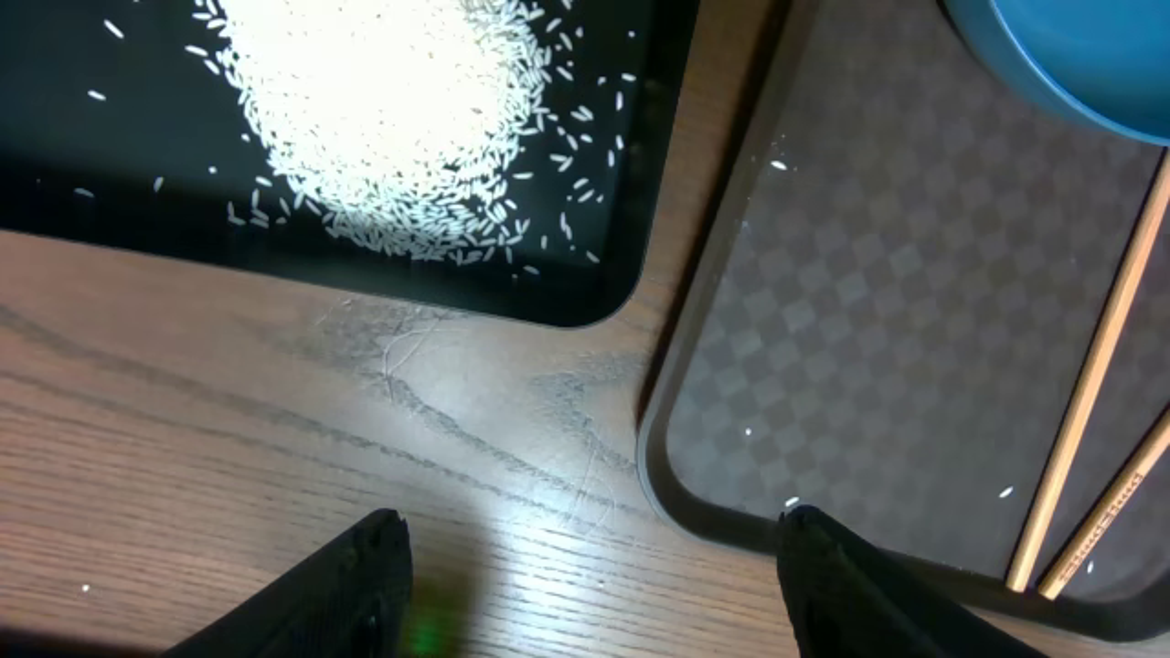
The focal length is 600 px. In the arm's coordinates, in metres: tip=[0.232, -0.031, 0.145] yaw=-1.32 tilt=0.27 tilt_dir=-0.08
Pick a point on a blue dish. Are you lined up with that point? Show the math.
Blue dish: pixel (1079, 52)
Where the gripper would land: (553, 334)
Gap right in the image ≈ 0.209 m
Gap up in the image ≈ 0.116 m
Image right, in the arm's axes = (cos(yaw), sin(yaw)) = (cos(-1.32), sin(-1.32)) = (0.248, -0.969)
Image up, in the arm's axes = (-sin(yaw), cos(yaw)) = (0.969, 0.248)
Move = gap right · image right + gap up · image up = 0.209 · (0.248, -0.969) + 0.116 · (0.969, 0.248) = (0.164, -0.174) m
Target = tip + move = (0.232, -0.031) + (0.164, -0.174) = (0.396, -0.205) m
Distance to move = √(0.164² + (-0.174)²) = 0.239 m
Lined up (within 0.02 m)? 0.239 ≥ 0.02, so no
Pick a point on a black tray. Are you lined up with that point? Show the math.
Black tray: pixel (79, 143)
Where the gripper would land: (553, 334)
Gap right in the image ≈ -0.174 m
Gap up in the image ≈ 0.075 m
Image right, in the arm's axes = (cos(yaw), sin(yaw)) = (cos(-1.32), sin(-1.32)) = (0.248, -0.969)
Image up, in the arm's axes = (-sin(yaw), cos(yaw)) = (0.969, 0.248)
Move = gap right · image right + gap up · image up = -0.174 · (0.248, -0.969) + 0.075 · (0.969, 0.248) = (0.030, 0.187) m
Target = tip + move = (0.232, -0.031) + (0.030, 0.187) = (0.262, 0.156) m
Distance to move = √(0.030² + 0.187²) = 0.189 m
Lined up (within 0.02 m)? 0.189 ≥ 0.02, so no
